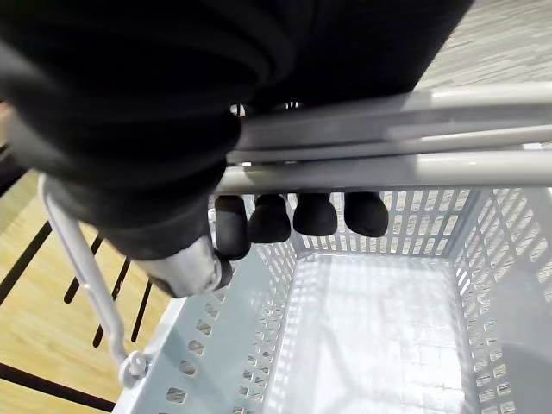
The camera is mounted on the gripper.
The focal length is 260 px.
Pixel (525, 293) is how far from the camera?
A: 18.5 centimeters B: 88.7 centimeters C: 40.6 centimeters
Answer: A
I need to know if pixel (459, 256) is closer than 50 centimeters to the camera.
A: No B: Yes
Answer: B
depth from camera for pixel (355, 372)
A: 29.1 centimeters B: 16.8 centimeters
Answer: A
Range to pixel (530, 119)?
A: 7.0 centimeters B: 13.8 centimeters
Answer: A
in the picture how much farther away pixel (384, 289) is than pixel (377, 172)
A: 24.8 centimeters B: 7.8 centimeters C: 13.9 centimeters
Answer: A
